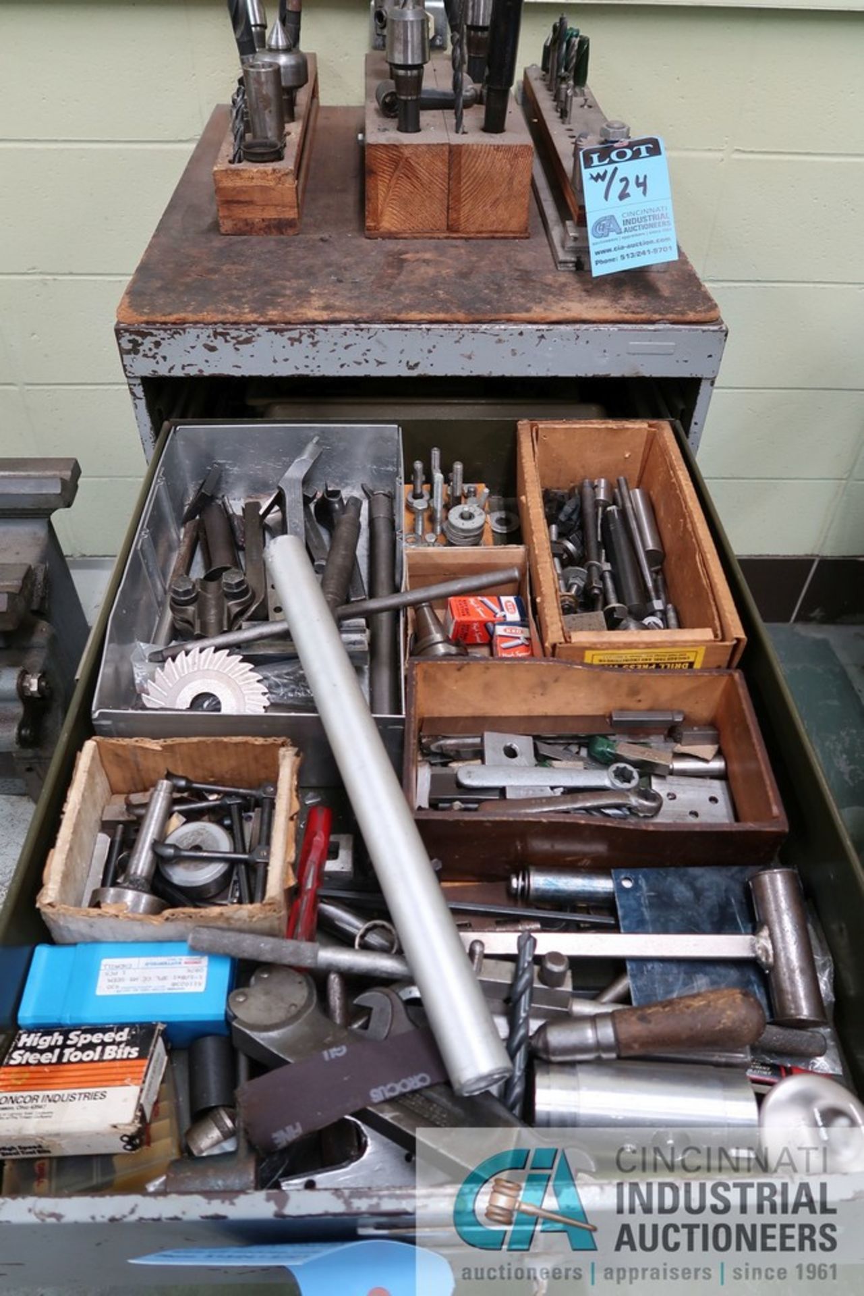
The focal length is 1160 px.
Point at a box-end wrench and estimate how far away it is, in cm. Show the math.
Position in the image: (578, 804)
Endpoints: (477, 809), (662, 800)
Size in pixels = sqrt((662 - 477)^2 + (809 - 800)^2) = 185 px
Real size ≈ 13.0 cm
Depth = focal length * real size / size in pixels = 1160 * 13.0 / 185 = 81.5 cm
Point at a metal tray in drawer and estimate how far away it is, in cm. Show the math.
Position in the image: (161, 542)
Endpoints: (153, 736), (298, 422)
Size in pixels = sqrt((298 - 153)^2 + (736 - 422)^2) = 346 px
Real size ≈ 29.9 cm
Depth = focal length * real size / size in pixels = 1160 * 29.9 / 346 = 100.2 cm
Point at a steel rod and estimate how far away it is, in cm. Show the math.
Position in the image: (390, 835)
Endpoints: (277, 539), (487, 1087)
Size in pixels = sqrt((487 - 277)^2 + (1087 - 539)^2) = 587 px
Real size ≈ 35.2 cm
Depth = focal length * real size / size in pixels = 1160 * 35.2 / 587 = 69.6 cm
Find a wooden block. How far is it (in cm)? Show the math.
Position in the image: (444, 170)
Endpoints: (365, 127), (527, 214)
Size in pixels = sqrt((527 - 365)^2 + (214 - 127)^2) = 184 px
Real size ≈ 15.6 cm
Depth = focal length * real size / size in pixels = 1160 * 15.6 / 184 = 98.3 cm
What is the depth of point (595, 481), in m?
1.078
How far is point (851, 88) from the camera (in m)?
1.281
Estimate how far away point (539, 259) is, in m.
1.001
